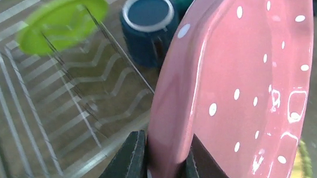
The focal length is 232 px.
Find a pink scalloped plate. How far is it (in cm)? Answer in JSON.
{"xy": [247, 82], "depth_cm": 14.1}
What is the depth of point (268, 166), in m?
0.187
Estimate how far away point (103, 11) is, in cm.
39.8
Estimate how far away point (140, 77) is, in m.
0.405
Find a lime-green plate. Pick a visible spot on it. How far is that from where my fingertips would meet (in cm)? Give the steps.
Where the fingertips would meet: at (162, 144), depth ≈ 9.5 cm
Lime-green plate: at (62, 22), depth ≈ 35.7 cm
Forward = object depth - fingertip depth = 35.7 - 9.5 = 26.2 cm
Right of the fingertips ≈ -15.5 cm
Down from the fingertips ≈ -9.3 cm
Distance = sqrt(forward^2 + right^2 + down^2) = sqrt(26.2^2 + (-15.5)^2 + (-9.3)^2) = 31.8 cm
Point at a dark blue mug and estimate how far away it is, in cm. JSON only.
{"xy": [145, 23], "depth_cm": 31.8}
